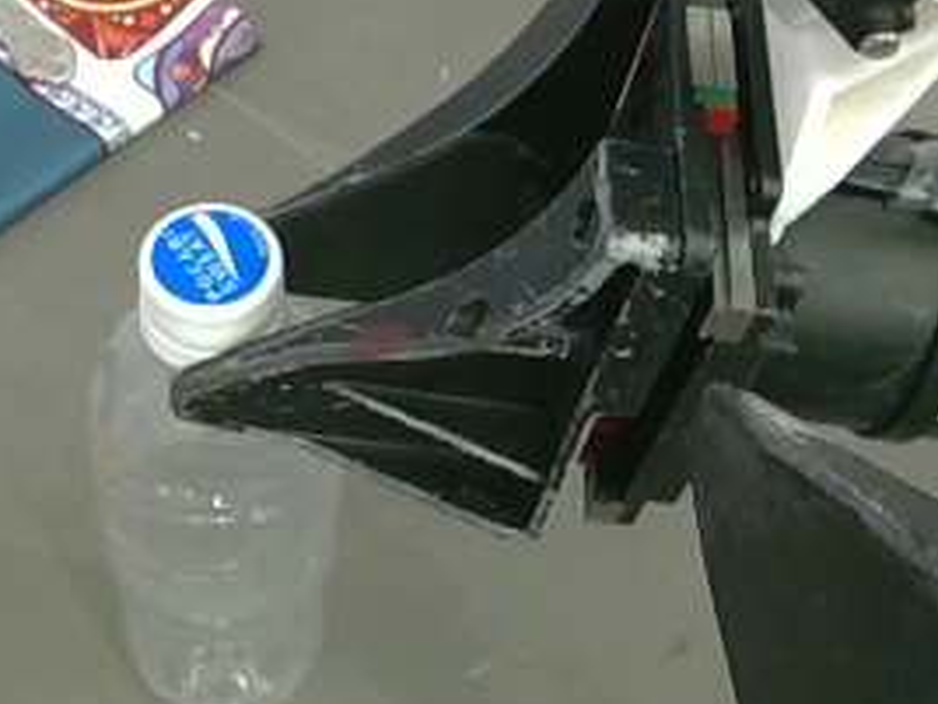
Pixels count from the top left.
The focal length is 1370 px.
Suppose the cap seen at (x=208, y=257) gets nudged to the left in the picture; would it end up more centred?
no
Would cropping away the left half of this picture keep the bottle seen at (x=215, y=513) in view?
no
